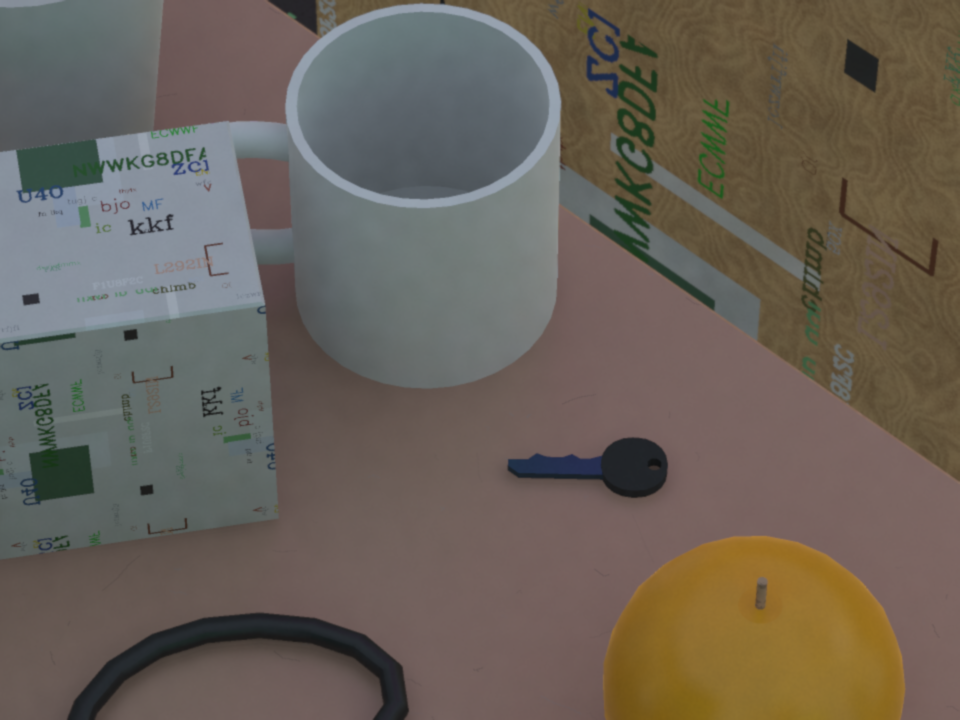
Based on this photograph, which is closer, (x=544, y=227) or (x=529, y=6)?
(x=544, y=227)

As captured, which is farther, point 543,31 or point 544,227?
point 543,31

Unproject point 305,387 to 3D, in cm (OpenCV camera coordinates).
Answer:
(-4.8, 0.8, 117.1)

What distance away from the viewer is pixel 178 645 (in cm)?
111.1

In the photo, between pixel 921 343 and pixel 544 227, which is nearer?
pixel 544 227

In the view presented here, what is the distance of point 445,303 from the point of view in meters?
1.14

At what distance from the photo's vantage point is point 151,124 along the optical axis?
3.940 ft

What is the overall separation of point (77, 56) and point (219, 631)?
0.524 feet

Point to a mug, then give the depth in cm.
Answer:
(418, 139), 119.6 cm

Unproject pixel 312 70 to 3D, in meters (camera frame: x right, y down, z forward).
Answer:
(-0.045, -0.078, 1.147)

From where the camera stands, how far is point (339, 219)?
1.13 meters

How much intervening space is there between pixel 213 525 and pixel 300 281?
0.253 feet

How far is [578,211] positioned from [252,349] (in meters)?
0.79

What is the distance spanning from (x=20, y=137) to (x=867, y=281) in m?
0.64

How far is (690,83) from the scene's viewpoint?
1.75m

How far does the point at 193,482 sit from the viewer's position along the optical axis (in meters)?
1.12

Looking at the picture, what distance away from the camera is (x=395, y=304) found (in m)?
1.14

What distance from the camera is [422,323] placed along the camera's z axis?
1149 mm
